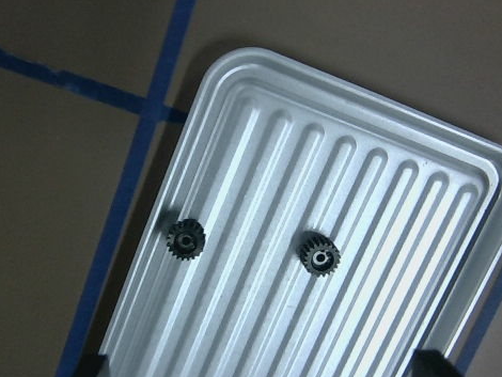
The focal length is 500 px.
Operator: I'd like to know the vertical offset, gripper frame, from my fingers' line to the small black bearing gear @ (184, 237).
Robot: up 2 cm
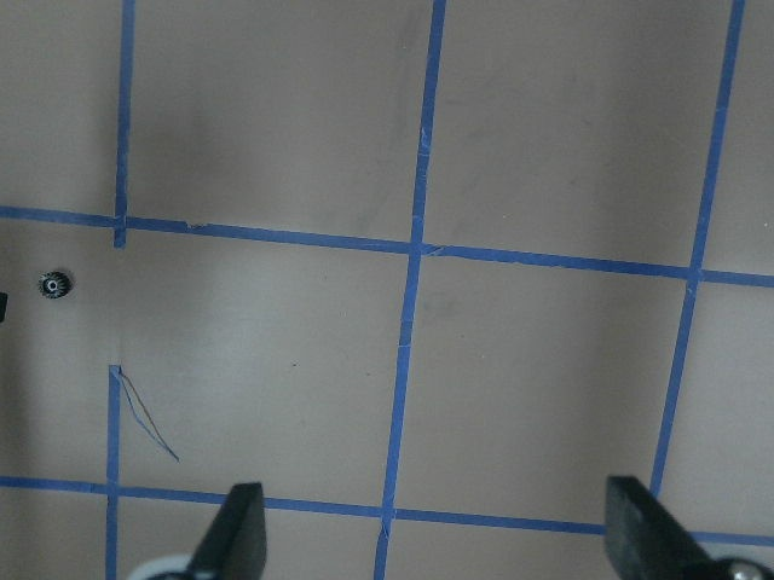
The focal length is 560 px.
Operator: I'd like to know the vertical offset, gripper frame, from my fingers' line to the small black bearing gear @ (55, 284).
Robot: up 3 cm
